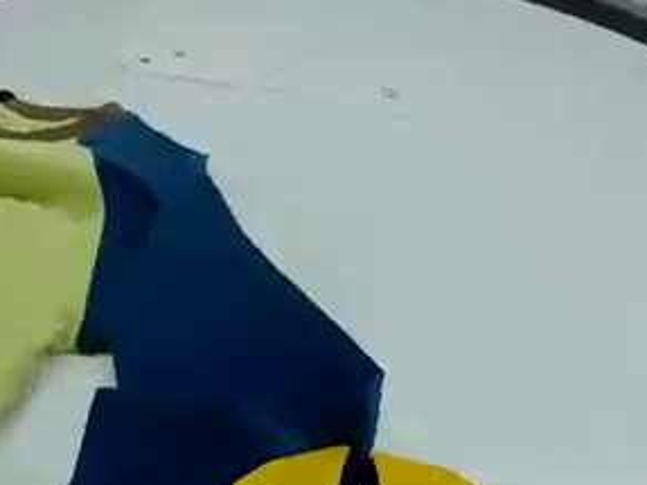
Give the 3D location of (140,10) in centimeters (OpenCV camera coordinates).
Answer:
(-23.0, -28.7, 51.0)

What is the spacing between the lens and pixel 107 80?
0.368 m

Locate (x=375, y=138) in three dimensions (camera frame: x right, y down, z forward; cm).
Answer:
(3.6, -7.3, 32.8)

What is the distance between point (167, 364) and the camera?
176 mm

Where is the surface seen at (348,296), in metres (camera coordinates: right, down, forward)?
(0.012, 0.026, 0.225)

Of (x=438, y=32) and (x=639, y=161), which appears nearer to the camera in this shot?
(x=639, y=161)

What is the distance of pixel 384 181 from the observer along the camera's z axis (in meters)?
0.292

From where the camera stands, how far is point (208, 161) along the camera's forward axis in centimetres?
29.0

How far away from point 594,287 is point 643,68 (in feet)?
1.931

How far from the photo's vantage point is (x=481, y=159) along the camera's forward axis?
0.326 meters

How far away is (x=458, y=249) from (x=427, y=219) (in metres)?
0.027

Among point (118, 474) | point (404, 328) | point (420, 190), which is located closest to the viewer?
point (118, 474)

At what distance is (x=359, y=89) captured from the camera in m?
0.383

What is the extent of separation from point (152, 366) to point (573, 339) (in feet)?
0.654

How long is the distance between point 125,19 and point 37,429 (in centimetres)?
49.0

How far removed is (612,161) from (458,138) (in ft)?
0.482

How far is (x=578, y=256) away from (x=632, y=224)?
2.98 inches

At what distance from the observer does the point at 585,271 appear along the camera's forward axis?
251mm

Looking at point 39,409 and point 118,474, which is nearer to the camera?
point 118,474

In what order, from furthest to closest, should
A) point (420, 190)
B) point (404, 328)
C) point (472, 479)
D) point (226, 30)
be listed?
point (226, 30) → point (420, 190) → point (404, 328) → point (472, 479)

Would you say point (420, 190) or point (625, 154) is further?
point (625, 154)

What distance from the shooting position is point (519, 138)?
354 millimetres

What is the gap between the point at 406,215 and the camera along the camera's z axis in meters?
0.273
